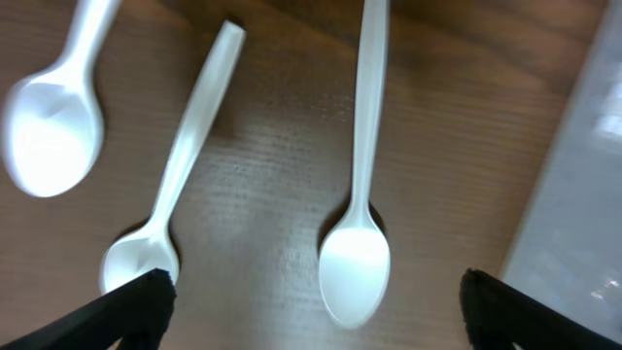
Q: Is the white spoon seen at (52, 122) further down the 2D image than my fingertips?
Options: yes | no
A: no
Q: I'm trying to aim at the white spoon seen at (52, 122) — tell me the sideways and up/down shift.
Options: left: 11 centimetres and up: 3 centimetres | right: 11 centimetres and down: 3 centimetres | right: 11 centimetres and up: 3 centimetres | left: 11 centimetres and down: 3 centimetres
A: left: 11 centimetres and up: 3 centimetres
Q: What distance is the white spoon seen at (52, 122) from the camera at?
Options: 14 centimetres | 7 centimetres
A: 14 centimetres
